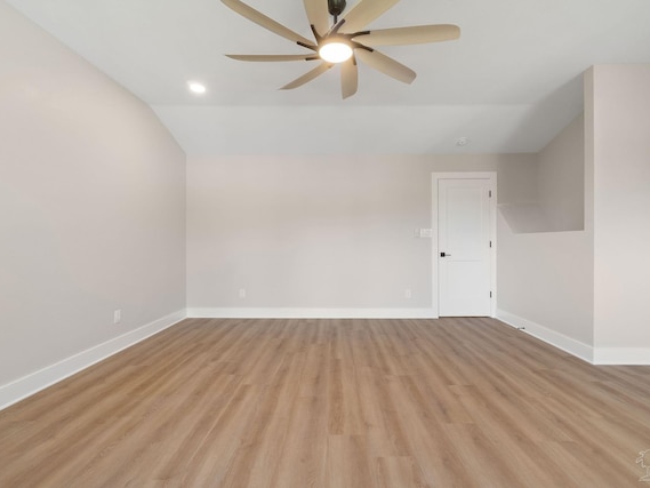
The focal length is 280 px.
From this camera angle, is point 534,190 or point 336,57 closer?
point 336,57

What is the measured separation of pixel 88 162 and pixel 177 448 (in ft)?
8.43

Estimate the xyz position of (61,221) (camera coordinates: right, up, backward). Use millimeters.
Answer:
(-2188, 191, -2399)

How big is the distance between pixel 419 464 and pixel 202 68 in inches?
137

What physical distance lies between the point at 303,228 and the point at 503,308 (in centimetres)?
318

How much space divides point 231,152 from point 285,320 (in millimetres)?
2657

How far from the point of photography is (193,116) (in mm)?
3596

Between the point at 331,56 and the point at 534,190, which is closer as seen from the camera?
the point at 331,56

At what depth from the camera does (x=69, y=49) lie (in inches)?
96.4

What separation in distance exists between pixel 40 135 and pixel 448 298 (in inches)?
190

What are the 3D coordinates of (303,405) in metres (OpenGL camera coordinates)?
(-0.14, -1.10, -1.91)

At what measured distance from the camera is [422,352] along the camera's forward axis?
9.28 feet

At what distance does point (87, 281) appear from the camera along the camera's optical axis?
2.64 metres

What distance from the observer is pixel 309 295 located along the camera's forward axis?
14.1ft

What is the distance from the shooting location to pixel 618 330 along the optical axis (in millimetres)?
2491

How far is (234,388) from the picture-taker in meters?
2.17

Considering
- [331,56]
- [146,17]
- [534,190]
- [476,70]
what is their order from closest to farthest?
[331,56], [146,17], [476,70], [534,190]

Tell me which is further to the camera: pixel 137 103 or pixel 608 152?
pixel 137 103

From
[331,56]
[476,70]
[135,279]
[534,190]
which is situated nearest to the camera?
[331,56]

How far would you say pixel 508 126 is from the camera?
3.57 m

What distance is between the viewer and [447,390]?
6.78 feet

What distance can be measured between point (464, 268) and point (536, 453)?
9.95ft

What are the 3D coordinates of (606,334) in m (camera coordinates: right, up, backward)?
(2.62, -0.84, -2.50)
